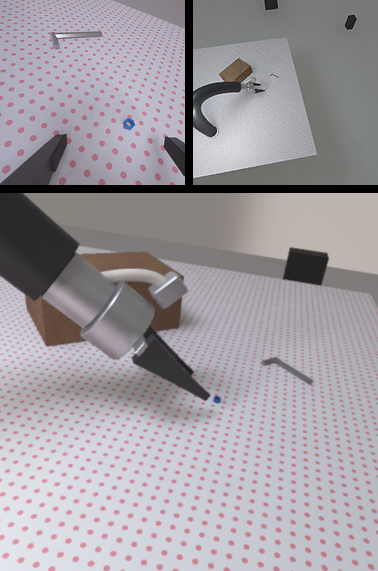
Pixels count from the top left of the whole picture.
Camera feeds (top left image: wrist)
Input: Homework: in the wrist camera image, how far above or below the gripper axis is the hex key? Reply in plain English.
Output: Go 9.5 cm up.
Input: How far does the hand have to reach forward to get level with the nut? Reply in plain English.
Output: 2.8 cm from the fingertips.
Input: Before approaching the nut, how far must I move horizontally and vertically to be lined up? Reply in plain English.
Output: 1.8 cm right and 0.2 cm up, roughly.
Input: Check whether the hex key lies right of the TCP.
Output: No
Input: Approach-axis distance from fingertips to the hex key, please. Reply in plain English.
Output: Around 11.7 cm forward.
